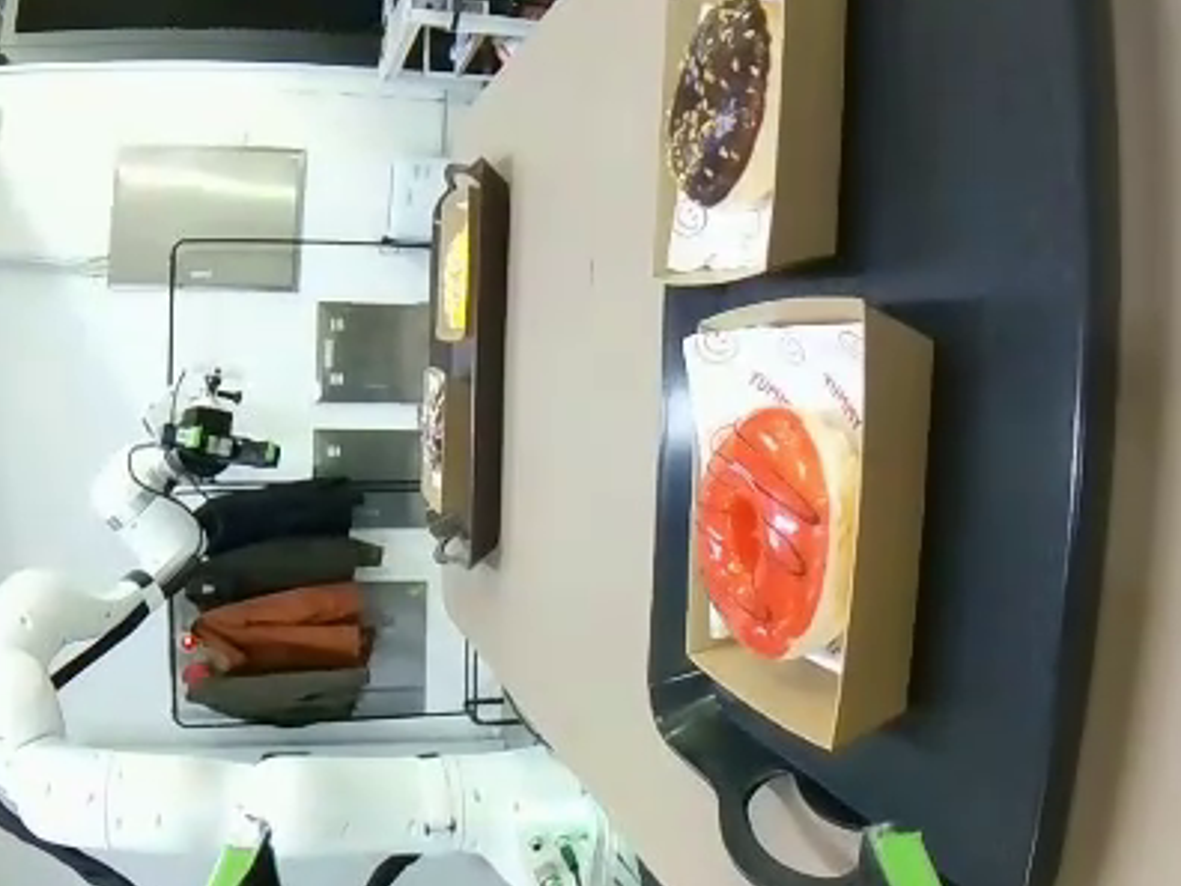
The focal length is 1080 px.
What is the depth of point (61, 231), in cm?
390.8
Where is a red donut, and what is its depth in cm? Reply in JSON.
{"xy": [776, 478], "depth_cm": 37.8}
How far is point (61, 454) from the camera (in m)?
4.020
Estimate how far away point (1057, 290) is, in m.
0.279
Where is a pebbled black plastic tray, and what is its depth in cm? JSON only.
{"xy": [976, 153], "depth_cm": 30.7}
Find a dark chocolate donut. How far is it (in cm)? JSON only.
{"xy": [717, 105], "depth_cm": 42.1}
